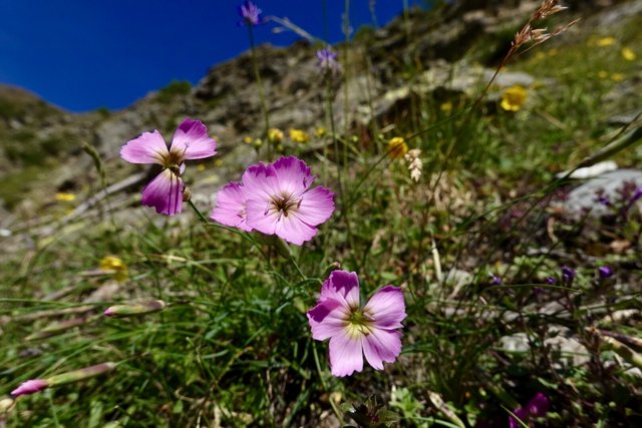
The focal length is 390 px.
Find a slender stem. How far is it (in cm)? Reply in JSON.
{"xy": [260, 89], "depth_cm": 21.4}
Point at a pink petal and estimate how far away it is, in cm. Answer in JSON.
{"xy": [231, 206], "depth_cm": 13.2}
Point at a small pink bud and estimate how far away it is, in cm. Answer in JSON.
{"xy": [135, 309], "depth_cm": 14.4}
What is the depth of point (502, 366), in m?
0.18
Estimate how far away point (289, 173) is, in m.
0.13
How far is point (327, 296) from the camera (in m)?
0.12
